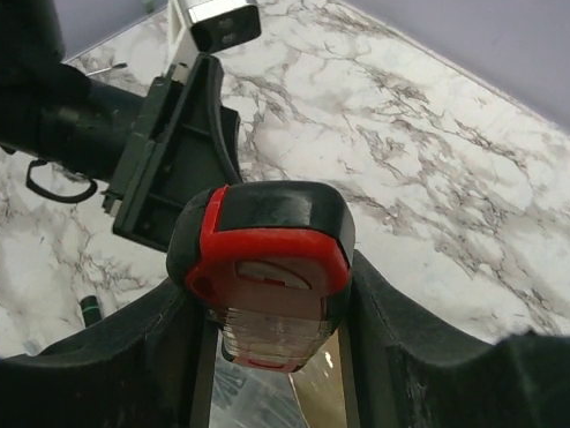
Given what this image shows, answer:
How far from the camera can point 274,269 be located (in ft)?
0.27

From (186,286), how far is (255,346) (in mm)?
54

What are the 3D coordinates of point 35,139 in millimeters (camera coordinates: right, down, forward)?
(-141, -42, 258)

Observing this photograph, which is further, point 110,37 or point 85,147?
point 110,37

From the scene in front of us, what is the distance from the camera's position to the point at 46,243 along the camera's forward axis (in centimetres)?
51.9

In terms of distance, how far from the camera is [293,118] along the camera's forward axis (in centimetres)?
57.9

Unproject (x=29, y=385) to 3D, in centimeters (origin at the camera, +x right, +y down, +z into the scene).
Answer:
(-2.5, 1.7, 4.5)

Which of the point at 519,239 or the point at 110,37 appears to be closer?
the point at 519,239

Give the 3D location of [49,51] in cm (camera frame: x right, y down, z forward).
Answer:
(-12.1, -8.4, 23.2)

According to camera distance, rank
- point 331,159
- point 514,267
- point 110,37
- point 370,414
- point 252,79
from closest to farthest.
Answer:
point 370,414
point 514,267
point 331,159
point 252,79
point 110,37

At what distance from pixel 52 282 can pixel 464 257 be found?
1.431 ft

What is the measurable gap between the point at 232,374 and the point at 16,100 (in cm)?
28.2

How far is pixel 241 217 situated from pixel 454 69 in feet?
1.99

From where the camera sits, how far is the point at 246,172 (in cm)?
54.3

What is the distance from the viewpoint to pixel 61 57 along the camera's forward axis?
0.804 feet

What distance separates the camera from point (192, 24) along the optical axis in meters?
0.25

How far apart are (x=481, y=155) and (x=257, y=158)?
0.27 metres

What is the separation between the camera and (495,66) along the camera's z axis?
56.6 centimetres

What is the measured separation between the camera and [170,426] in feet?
0.26

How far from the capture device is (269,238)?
0.08 metres

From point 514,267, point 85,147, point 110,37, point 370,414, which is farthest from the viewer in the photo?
point 110,37

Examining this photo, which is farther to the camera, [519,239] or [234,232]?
[519,239]

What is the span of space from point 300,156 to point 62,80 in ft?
1.07
